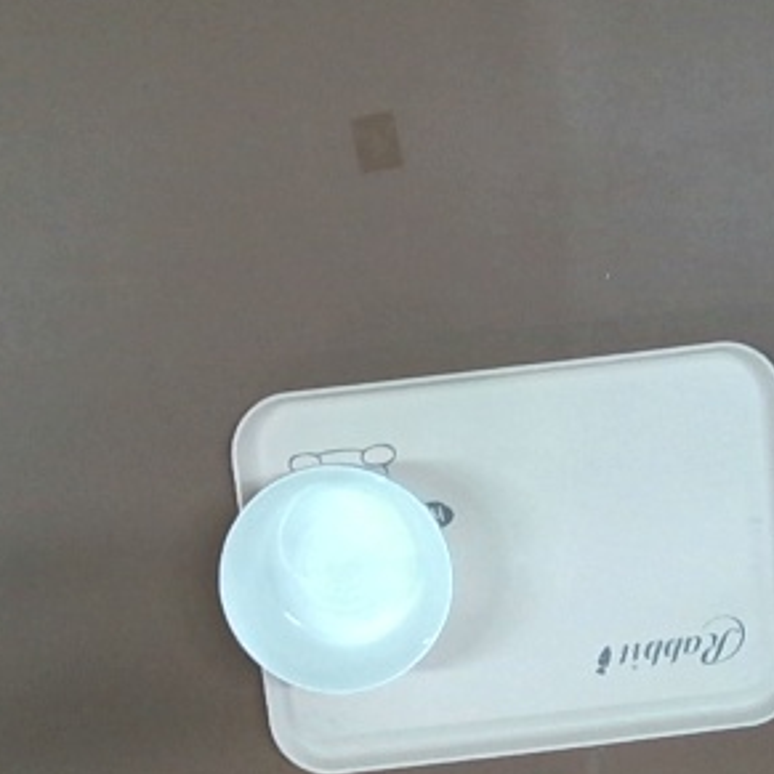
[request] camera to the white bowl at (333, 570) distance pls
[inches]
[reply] 22.3
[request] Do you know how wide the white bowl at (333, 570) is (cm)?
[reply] 11.9
